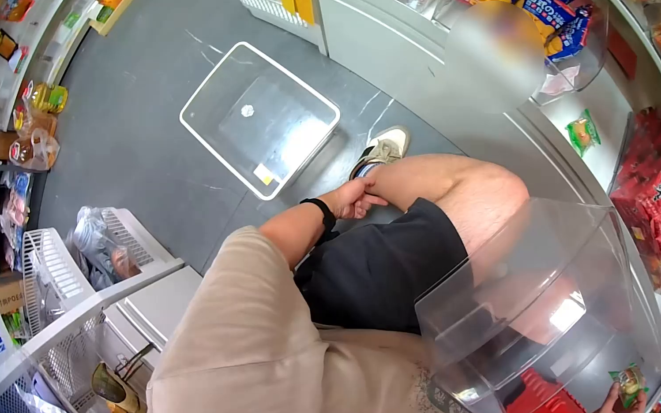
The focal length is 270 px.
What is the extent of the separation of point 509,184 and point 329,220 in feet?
1.054

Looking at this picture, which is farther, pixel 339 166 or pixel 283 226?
pixel 339 166

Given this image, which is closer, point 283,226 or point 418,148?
point 283,226

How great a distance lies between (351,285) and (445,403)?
0.703 ft

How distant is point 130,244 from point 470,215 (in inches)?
39.37

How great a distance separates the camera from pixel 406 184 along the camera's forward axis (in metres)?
0.476

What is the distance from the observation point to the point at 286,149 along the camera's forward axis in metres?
0.808

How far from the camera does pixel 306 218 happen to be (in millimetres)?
442

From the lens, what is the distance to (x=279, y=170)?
820 millimetres

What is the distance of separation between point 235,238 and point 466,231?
0.971 ft

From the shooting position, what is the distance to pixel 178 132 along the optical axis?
89.1 cm

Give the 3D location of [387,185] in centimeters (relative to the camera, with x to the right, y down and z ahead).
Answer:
(11.8, -4.4, 55.5)

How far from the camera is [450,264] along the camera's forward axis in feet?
1.090

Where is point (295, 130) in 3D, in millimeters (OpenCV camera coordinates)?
(-111, -233, 805)

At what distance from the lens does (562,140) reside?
1.164ft

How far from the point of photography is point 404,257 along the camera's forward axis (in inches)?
14.35

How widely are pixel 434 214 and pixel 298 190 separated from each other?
537 millimetres

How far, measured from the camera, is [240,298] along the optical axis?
0.688 ft

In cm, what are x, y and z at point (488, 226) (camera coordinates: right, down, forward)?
(21.1, 2.7, 32.1)

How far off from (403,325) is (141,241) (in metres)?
0.886
